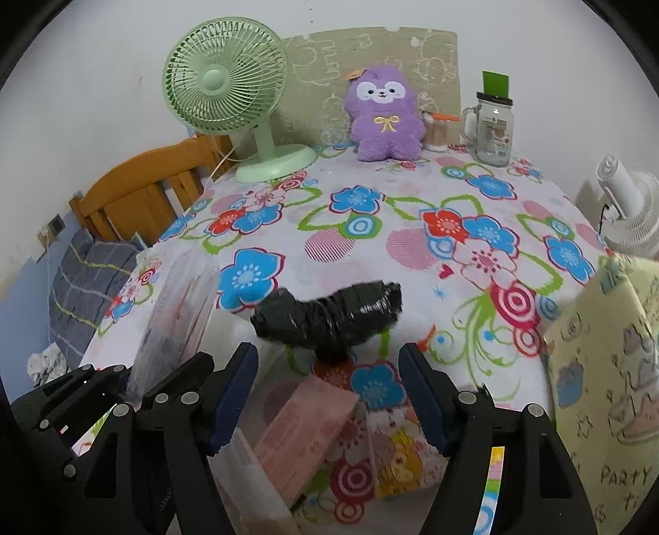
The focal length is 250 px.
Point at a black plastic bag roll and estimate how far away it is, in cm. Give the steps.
Location: (337, 322)
Edges: (255, 330), (397, 319)
Size in the image = √((397 - 255)² + (330 - 319)²) = 142 px
Real size ≈ 8.7 cm
Distance = focal length · real size / size in the image = 250 · 8.7 / 142 = 15.3 cm
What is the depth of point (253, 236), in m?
0.30
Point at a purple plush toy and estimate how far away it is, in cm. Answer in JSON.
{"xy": [381, 101], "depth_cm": 35.7}
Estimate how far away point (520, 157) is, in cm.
40.0
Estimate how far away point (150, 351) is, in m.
0.11
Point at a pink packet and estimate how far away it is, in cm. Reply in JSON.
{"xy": [291, 450], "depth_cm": 12.3}
